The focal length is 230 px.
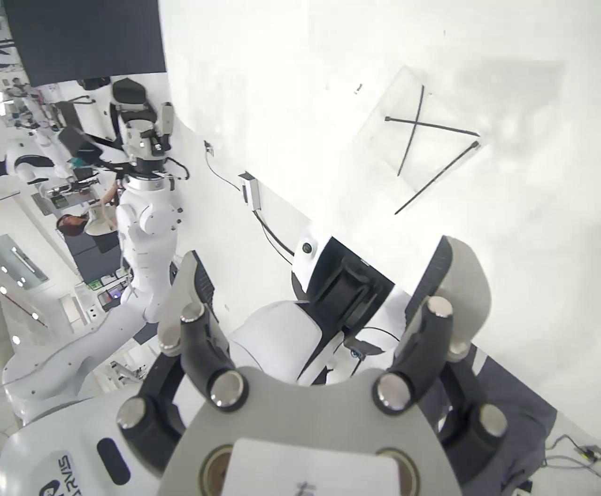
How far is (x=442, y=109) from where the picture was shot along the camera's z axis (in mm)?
202

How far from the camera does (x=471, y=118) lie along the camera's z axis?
0.191 metres

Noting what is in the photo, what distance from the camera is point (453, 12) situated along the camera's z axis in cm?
16.5

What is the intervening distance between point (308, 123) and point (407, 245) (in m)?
0.209

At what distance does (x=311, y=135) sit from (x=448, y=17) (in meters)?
0.182

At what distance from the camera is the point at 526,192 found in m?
0.186

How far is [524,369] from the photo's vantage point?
251mm

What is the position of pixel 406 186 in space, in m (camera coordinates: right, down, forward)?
(0.120, -0.056, 0.255)

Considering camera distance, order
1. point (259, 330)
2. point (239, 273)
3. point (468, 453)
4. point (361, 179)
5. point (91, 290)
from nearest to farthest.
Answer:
point (468, 453) → point (361, 179) → point (259, 330) → point (239, 273) → point (91, 290)

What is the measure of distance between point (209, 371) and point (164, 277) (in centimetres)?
59.9

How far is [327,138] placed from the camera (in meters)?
0.295

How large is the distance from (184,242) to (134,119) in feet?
11.717

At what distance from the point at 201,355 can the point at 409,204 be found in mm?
261

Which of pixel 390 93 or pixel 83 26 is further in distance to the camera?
pixel 83 26

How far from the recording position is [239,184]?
1.887m

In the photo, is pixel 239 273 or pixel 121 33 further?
pixel 239 273

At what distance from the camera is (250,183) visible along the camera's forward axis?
176.2cm

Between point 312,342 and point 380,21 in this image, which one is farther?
point 312,342

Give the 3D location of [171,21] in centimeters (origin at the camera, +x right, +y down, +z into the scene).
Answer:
(-25.6, -41.4, 39.6)

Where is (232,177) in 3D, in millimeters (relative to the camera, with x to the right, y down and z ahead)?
(-606, -503, 1923)

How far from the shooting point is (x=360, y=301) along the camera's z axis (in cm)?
96.7

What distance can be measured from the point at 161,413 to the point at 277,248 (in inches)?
72.51

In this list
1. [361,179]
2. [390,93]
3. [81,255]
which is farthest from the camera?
[81,255]
